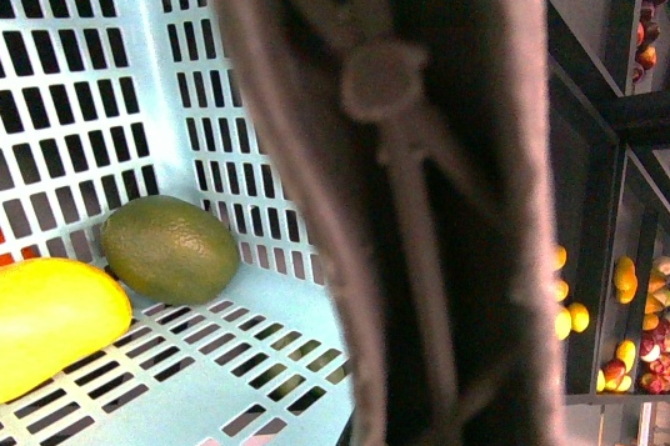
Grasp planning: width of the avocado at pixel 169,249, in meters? 0.075 meters
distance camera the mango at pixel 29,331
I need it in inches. 9.0 inches
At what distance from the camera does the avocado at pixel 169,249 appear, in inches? 10.9 inches
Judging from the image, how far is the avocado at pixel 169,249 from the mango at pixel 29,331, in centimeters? 7.9 centimeters
